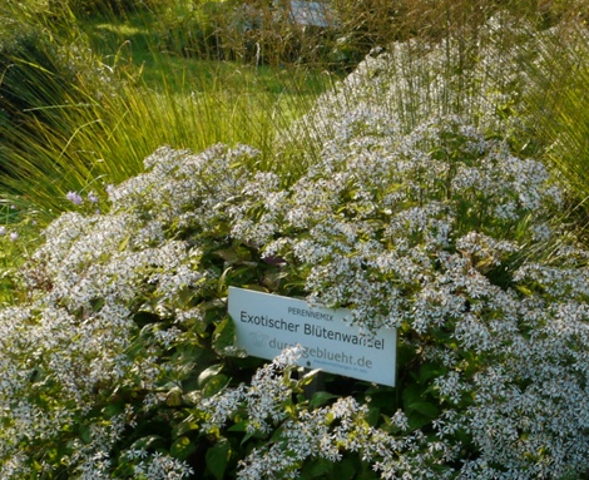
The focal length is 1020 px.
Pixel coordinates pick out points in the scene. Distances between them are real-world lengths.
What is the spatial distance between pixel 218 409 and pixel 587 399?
1018 mm

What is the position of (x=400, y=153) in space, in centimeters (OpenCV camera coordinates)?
(35, -29, 340)

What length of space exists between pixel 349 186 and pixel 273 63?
1455 mm

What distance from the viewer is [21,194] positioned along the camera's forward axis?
16.4 feet

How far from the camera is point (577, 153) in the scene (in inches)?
171

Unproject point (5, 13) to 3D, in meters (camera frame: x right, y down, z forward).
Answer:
(-1.49, -1.17, 5.18)

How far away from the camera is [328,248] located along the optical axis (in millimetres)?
2978

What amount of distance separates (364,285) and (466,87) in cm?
171

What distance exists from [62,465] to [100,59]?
2.57 meters

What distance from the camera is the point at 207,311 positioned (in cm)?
322

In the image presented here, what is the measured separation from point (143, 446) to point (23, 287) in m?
1.27

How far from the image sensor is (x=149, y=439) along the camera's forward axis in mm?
2900

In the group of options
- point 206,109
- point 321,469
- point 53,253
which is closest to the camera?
point 321,469

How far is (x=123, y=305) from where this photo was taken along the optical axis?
3005 millimetres

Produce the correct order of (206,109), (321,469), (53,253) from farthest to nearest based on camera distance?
(206,109)
(53,253)
(321,469)

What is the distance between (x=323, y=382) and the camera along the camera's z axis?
3.11 m

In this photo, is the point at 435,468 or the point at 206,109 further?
the point at 206,109

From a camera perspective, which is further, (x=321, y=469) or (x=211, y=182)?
(x=211, y=182)

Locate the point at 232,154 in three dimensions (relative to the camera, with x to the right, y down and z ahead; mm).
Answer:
(-226, -310, 3709)

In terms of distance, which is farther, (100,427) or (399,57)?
(399,57)

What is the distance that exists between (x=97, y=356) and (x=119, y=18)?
3057 millimetres

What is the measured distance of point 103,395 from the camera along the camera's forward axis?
119 inches

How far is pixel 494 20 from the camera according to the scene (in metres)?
4.47
